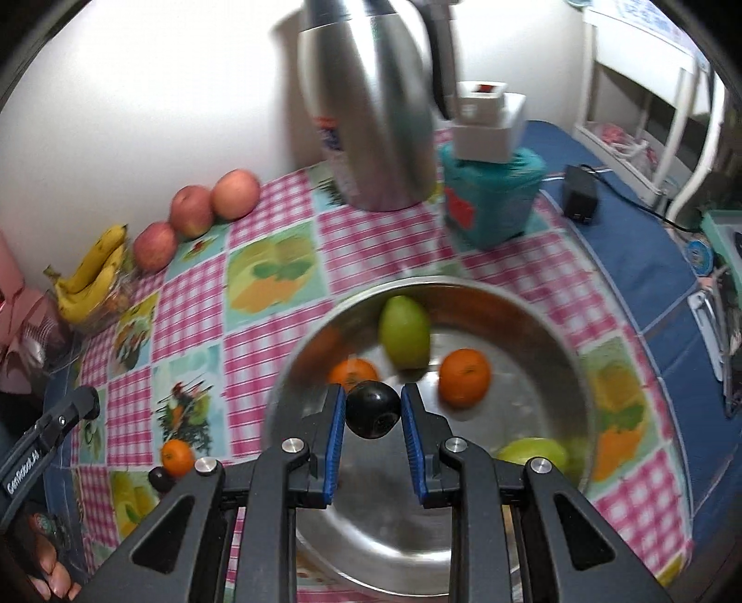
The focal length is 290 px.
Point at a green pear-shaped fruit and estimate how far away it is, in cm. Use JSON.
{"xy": [406, 323], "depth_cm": 19.5}
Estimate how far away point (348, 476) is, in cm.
18.7
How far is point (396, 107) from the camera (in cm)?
20.5
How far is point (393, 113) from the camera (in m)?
0.209
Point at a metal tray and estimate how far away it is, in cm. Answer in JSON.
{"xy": [374, 539], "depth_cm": 16.0}
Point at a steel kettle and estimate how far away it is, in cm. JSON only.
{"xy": [367, 84], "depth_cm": 18.4}
